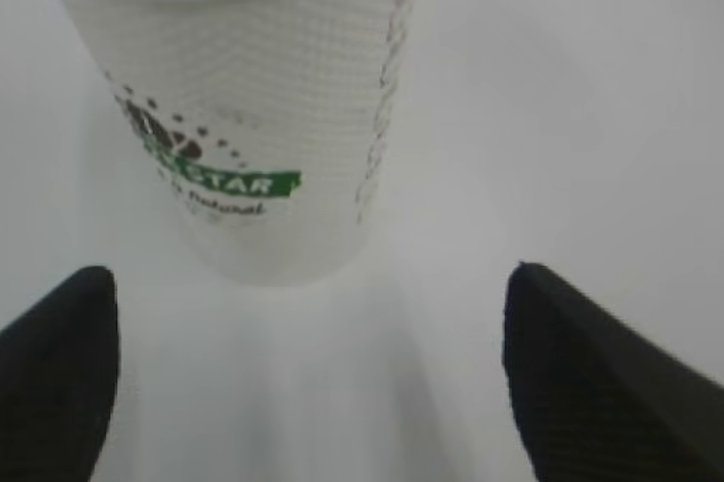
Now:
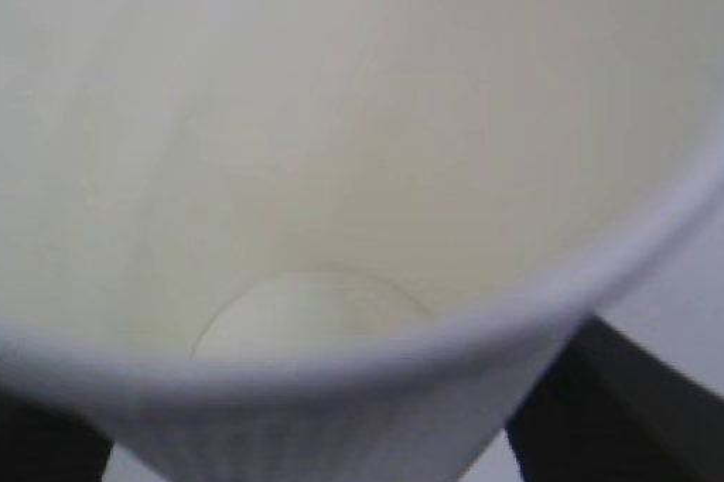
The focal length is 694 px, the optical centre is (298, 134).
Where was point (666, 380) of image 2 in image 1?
on the gripper
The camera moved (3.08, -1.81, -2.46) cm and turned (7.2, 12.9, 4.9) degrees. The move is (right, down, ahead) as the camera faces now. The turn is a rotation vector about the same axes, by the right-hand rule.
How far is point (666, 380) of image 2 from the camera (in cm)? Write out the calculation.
Same point in image 1: it moves with the camera, so can't triangulate
Depth by eye ~ 7.8 cm
